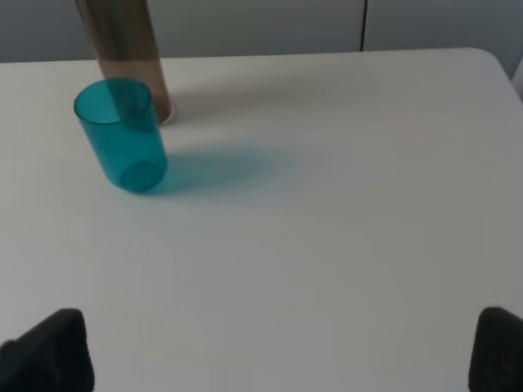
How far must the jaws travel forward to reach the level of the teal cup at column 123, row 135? 31.6 cm.
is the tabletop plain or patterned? plain, no pattern
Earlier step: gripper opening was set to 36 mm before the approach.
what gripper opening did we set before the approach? The gripper opening was set to 36 mm.
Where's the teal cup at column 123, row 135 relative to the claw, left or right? Left.
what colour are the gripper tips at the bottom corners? The gripper tips are black.
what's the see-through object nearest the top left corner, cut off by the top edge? a tall brownish transparent container
